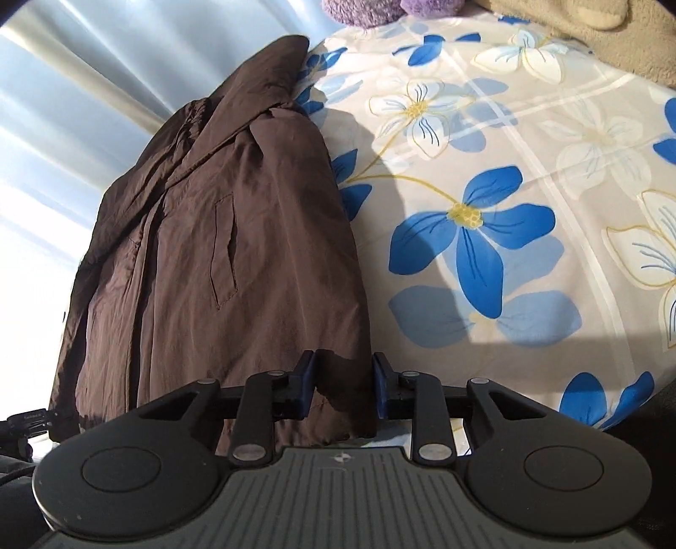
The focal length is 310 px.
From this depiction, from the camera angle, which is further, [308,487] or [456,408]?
[456,408]

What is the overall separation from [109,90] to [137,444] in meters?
0.738

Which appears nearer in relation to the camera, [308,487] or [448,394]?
[308,487]

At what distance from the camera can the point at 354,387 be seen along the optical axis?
0.116 meters

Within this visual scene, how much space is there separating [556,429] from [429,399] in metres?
0.035

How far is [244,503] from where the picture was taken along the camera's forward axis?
4.2 centimetres

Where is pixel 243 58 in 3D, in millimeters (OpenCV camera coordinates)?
(-194, -438, 473)

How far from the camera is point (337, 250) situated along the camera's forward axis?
0.496ft

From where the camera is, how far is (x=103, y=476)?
0.126ft

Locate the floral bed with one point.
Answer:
[486,178]

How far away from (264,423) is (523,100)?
21.3 centimetres

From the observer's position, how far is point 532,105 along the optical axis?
14.5cm

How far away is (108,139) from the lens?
54.4 centimetres

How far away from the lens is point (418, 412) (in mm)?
72

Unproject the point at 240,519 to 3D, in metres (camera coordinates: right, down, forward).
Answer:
(-0.016, 0.037, 0.038)

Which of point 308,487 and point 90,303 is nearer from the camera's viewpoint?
point 308,487

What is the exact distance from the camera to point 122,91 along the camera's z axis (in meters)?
0.450

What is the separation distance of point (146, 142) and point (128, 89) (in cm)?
15.5
